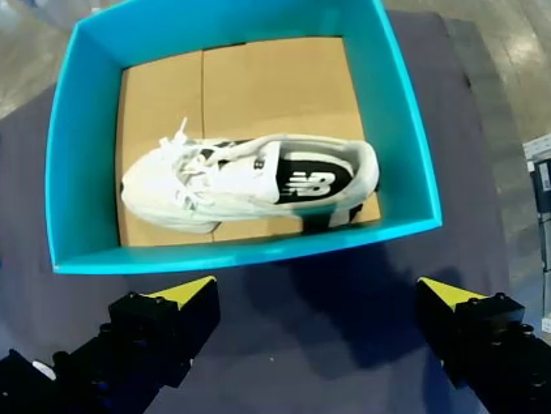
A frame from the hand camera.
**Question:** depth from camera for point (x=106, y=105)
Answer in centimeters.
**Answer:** 32.3 cm.

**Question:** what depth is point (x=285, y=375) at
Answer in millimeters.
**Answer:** 328 mm.

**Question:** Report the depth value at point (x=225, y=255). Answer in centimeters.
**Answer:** 20.4 cm.

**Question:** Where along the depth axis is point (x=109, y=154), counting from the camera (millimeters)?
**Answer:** 336 mm.

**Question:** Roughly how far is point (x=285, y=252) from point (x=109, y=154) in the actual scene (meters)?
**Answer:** 0.300 m.

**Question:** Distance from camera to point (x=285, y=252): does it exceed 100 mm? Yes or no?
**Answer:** Yes.

